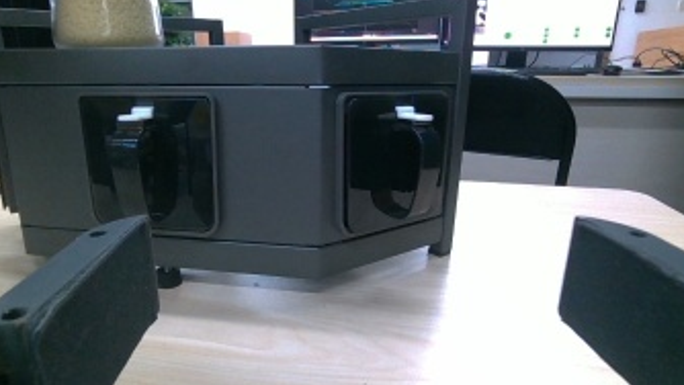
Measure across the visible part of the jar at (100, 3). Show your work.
Physical size ≈ 6.3 cm
Opposite edges: (50, 3), (156, 3)
Apparent size = 156 − 50 = 106 px
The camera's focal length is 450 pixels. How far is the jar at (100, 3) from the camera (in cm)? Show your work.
Distance from the camera = focal length × physical size ÷ apparent size = 450 × 6.3 ÷ 106 = 26.7 cm
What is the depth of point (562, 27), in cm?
166.9
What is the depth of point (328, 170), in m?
0.237
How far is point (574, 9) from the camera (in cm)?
164.0
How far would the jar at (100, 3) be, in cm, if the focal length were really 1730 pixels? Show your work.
Distance from the camera = focal length × physical size ÷ apparent size = 1730 × 6.3 ÷ 106 = 102.8 cm
